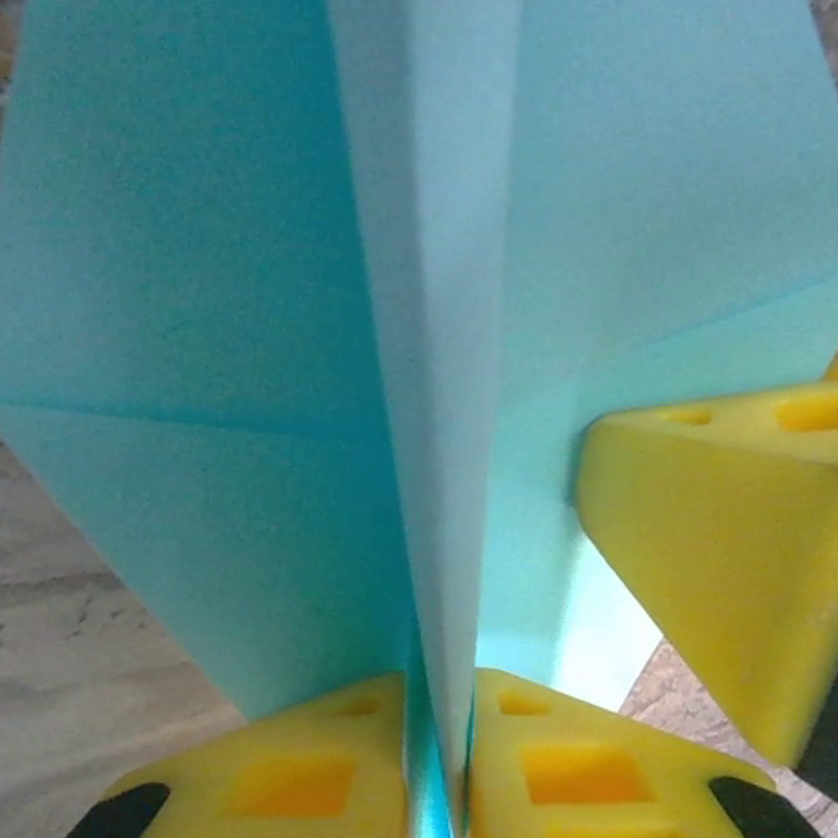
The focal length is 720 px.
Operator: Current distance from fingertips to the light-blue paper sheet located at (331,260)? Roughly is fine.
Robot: around 2 inches
